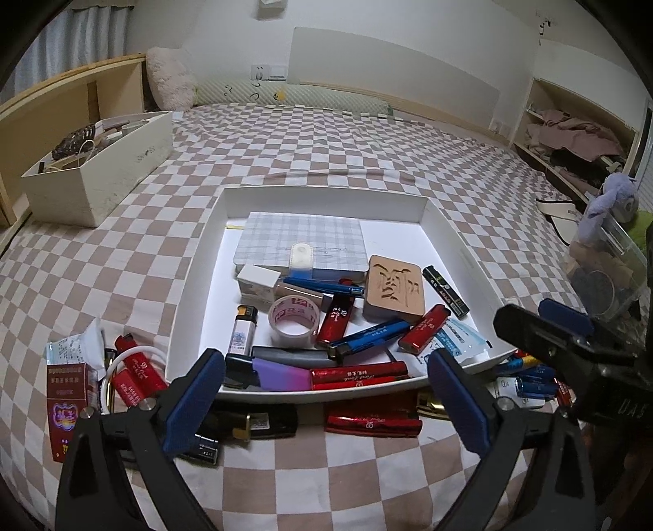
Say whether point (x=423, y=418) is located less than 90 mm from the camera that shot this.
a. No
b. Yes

a

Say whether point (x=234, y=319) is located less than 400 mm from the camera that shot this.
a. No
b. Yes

b

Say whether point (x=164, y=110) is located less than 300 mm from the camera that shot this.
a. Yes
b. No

b

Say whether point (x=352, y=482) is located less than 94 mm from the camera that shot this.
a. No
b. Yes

a

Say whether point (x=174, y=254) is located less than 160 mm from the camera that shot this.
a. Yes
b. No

b

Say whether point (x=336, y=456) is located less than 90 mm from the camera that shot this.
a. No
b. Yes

a

